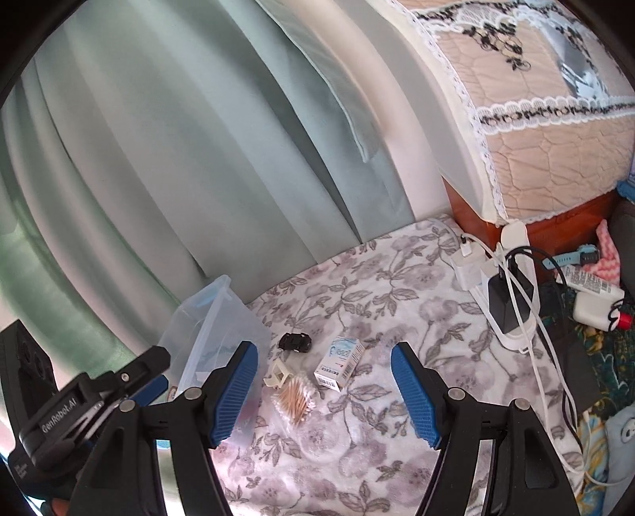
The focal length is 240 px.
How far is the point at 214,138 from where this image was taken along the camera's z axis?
0.363 metres

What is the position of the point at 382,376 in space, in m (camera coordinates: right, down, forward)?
(0.082, 0.132, 0.307)

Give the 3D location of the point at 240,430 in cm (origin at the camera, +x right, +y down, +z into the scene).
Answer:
(-13.2, 24.3, 32.6)

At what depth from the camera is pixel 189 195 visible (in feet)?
1.384

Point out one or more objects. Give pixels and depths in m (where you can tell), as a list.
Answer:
- power strip (513, 234): 0.238 m
- black toy car (296, 342): 0.415 m
- small white box (339, 363): 0.330 m
- clear plastic bin (222, 318)
- cream hair clip (279, 374): 0.396 m

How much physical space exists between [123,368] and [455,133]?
1.274 ft

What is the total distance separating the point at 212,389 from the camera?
0.077 meters

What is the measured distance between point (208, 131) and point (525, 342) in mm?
583

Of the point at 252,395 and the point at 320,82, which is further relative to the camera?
the point at 252,395

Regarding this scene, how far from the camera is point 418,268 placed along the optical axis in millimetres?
411

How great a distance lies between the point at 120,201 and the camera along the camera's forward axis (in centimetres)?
39.9

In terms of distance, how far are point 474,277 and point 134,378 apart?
363mm

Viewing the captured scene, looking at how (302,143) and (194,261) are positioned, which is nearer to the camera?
(302,143)

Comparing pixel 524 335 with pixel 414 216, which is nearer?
pixel 524 335

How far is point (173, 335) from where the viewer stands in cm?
46.5

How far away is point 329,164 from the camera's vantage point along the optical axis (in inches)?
16.01

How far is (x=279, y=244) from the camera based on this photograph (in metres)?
0.543

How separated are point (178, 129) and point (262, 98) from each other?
17.3 centimetres
